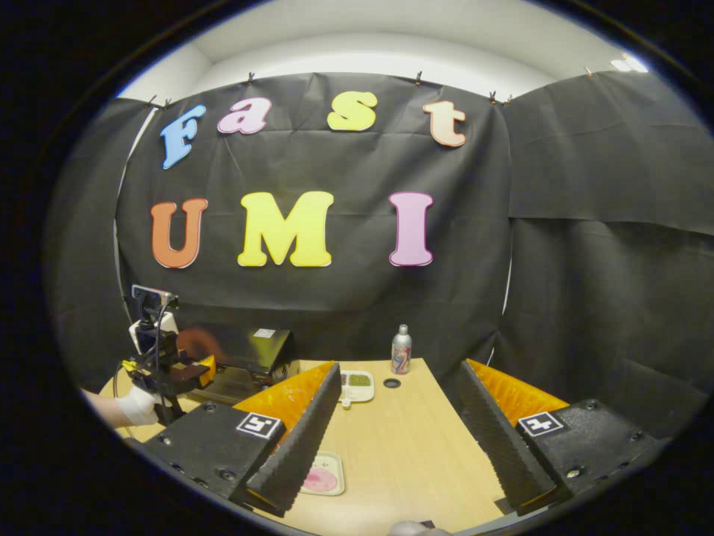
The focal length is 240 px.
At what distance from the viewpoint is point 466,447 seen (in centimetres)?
34.4

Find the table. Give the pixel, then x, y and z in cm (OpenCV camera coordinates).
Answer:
(401, 447), at (7.8, 45.5, 38.0)

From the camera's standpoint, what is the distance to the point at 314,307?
843 mm

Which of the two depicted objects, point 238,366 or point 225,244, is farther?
point 225,244

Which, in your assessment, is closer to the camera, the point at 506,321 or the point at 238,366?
the point at 238,366

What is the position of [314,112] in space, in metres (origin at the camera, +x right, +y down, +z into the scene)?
(-0.220, -0.754, 0.801)

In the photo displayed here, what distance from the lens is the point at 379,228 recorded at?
0.836 meters

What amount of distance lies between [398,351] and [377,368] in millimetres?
121

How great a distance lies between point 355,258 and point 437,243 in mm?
309

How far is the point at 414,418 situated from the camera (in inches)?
19.00

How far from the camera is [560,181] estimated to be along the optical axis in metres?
0.530

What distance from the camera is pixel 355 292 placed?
2.754 feet

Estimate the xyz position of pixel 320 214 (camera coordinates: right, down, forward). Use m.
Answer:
(-0.137, -0.216, 0.833)

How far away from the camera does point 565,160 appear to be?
0.486 metres

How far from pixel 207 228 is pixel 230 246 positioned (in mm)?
128

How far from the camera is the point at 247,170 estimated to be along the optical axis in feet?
2.603

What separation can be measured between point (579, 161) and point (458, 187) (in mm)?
497

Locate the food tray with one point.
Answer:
[320,475]
